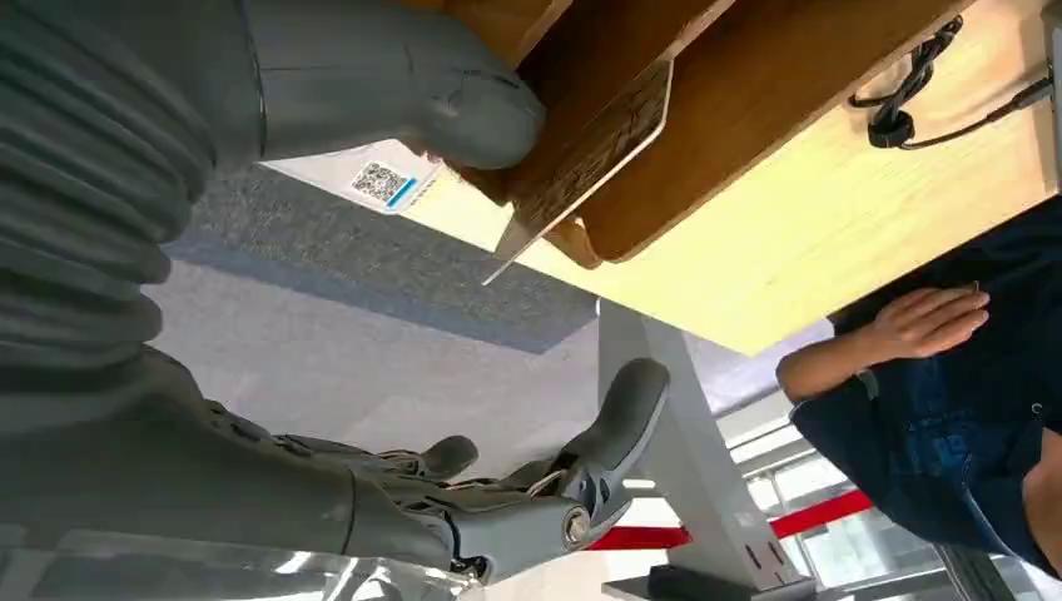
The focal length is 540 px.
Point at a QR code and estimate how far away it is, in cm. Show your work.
Location: (377, 182)
Edges: (359, 173), (400, 192)
Apparent span = sqrt((400 - 359)^2 + (192 - 173)^2) = 45 px
True span ≈ 2.1 cm
Depth = focal length * true span / apparent span = 540 * 2.1 / 45 = 25.2 cm
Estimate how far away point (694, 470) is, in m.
1.13
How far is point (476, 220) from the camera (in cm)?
33.7
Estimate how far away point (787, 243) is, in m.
0.43
